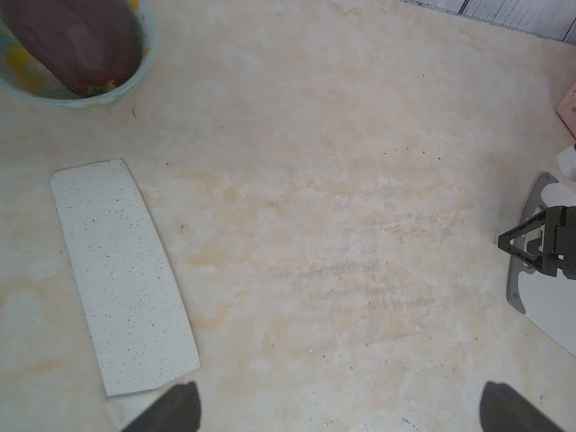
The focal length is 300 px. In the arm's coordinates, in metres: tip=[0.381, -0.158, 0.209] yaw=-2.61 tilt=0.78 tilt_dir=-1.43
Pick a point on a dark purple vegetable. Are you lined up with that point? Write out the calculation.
Dark purple vegetable: at (66, 26)
Spot straight below the gripper: (252, 326)
Error right in the image ~ -0.138 m
Error up in the image ~ 0.186 m
Image right, in the arm's axes = (cos(yaw), sin(yaw)) = (cos(-2.61), sin(-2.61)) = (-0.862, -0.507)
Image up, in the arm's axes = (-sin(yaw), cos(yaw)) = (0.507, -0.862)
Move = error right * image right + error up * image up = -0.138 * (-0.862, -0.507) + 0.186 * (0.507, -0.862) = (0.213, -0.090) m
Target = tip + move = (0.381, -0.158) + (0.213, -0.090) = (0.594, -0.248) m
Distance to move = sqrt(0.213**2 + (-0.090)**2) = 0.231 m
Lined up (within 0.02 m)? 0.231 >= 0.02, so no
